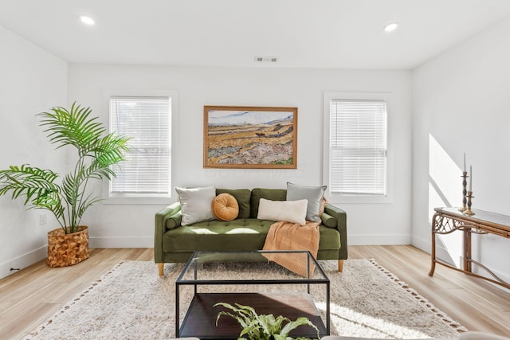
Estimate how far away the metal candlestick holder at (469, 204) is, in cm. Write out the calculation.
Edge pixels: (468, 191), (469, 215)
Actual size ≈ 23.4 cm
Size in the image = √((469 − 468)² + (215 − 191)²) = 24 px
Focal length ≈ 260 px
Depth = focal length × actual size / size in the image = 260 × 23.4 / 24 = 253.5 cm
